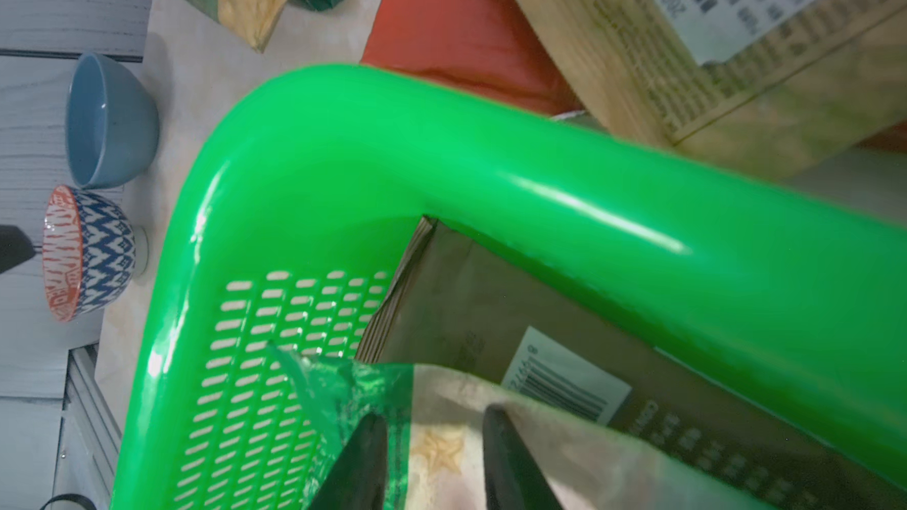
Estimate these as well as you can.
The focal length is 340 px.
Input: Identify whether the brown bag at (x=483, y=301) is left or right of the gripper in the image.
Output: right
Input: At what distance from the camera does the brown bag at (x=483, y=301) appear? No need to be exact.
Output: about 11 centimeters
Input: To point directly at the brown bag at (x=483, y=301), which way does the arm need to shift in the wrist camera view, upward or downward?
Output: up
